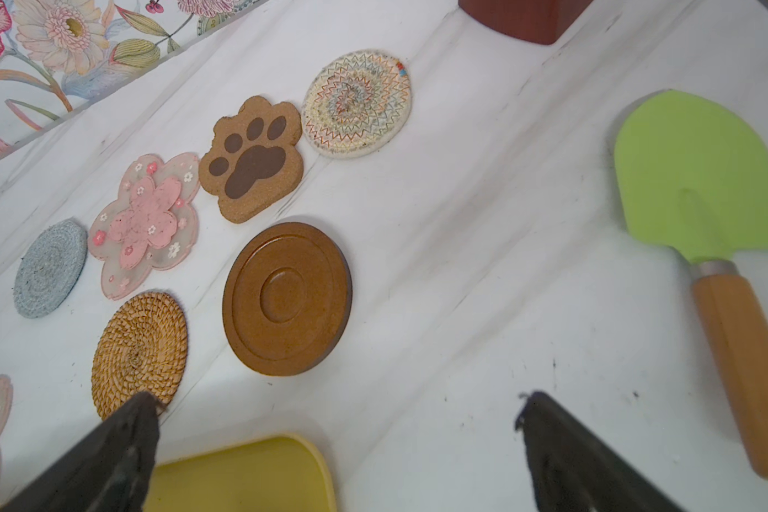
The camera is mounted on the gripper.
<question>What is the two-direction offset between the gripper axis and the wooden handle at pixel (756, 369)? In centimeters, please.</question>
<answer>The alignment correction needed for the wooden handle at pixel (756, 369) in the end effector's frame is 18.3 cm to the right and 4.5 cm down.</answer>
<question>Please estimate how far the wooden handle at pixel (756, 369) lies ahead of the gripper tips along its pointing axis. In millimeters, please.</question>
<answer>Roughly 49 mm ahead of the tips.</answer>
